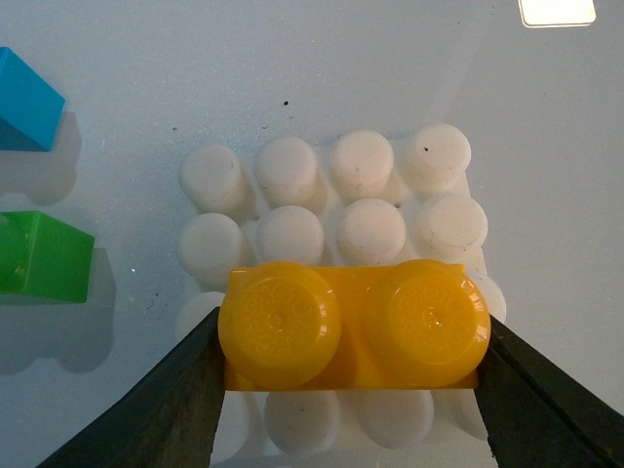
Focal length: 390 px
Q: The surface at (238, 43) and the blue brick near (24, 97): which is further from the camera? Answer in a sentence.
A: Comparing the blue brick near (24, 97) and the surface at (238, 43), the more distant object is the surface at (238, 43).
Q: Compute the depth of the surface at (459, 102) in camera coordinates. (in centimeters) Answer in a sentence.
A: In camera coordinates, the surface at (459, 102) has a depth of 19.4 cm.
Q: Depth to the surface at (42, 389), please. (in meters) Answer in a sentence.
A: The surface at (42, 389) lies at roughly 0.164 m from the camera.
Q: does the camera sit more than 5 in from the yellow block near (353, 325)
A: no
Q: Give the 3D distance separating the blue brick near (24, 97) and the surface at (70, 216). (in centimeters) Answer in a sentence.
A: A string stretched from the blue brick near (24, 97) to the surface at (70, 216) would measure 5.7 cm.
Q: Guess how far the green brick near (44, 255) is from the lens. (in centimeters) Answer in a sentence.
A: The camera sees the green brick near (44, 255) at a depth of 14.5 cm.
